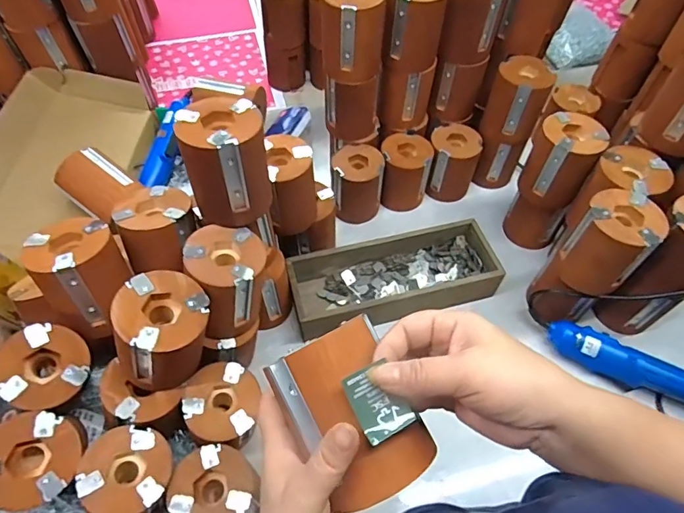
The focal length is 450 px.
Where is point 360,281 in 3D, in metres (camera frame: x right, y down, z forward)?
(0.026, 0.035, 0.645)

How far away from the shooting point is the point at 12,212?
0.628 meters

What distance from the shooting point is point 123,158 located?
0.727 meters

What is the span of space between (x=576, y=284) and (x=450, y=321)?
1.141 feet

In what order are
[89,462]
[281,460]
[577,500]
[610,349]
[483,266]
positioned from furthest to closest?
[483,266] → [610,349] → [89,462] → [281,460] → [577,500]

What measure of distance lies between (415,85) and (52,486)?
62.8 cm

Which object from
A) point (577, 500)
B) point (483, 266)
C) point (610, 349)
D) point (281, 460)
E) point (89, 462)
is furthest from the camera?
point (483, 266)

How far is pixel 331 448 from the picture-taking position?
0.241 m

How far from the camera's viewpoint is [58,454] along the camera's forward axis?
1.321 ft

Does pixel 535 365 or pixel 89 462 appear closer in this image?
pixel 535 365

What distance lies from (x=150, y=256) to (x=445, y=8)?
18.83 inches

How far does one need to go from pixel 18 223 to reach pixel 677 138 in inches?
33.10

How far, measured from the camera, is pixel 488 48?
2.119 ft

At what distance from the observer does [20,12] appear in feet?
2.292

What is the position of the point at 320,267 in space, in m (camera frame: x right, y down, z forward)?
(-0.030, 0.015, 0.635)

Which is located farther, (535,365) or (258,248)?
(258,248)

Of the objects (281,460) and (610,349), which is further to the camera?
(610,349)

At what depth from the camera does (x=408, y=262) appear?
668mm

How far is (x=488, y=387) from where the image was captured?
0.761 feet

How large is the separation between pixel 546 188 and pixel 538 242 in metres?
0.123

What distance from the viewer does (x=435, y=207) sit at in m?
0.767

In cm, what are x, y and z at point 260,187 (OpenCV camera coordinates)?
(-8.3, -7.1, 46.3)

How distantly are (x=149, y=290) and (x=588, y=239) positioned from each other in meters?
0.454
